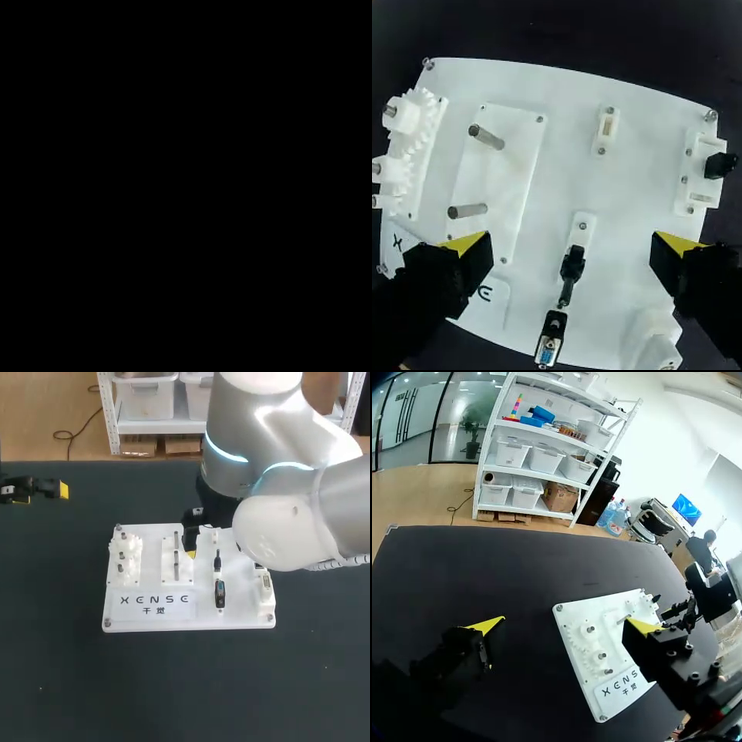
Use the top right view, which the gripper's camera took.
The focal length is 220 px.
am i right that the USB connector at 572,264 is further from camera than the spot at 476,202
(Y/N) N.
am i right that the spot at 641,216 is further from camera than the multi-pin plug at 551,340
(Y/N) Y.
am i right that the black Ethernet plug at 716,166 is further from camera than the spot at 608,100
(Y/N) N.
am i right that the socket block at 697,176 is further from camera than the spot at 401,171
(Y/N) N.
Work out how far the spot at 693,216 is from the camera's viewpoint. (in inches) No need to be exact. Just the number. 6
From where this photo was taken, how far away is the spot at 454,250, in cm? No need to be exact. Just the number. 9
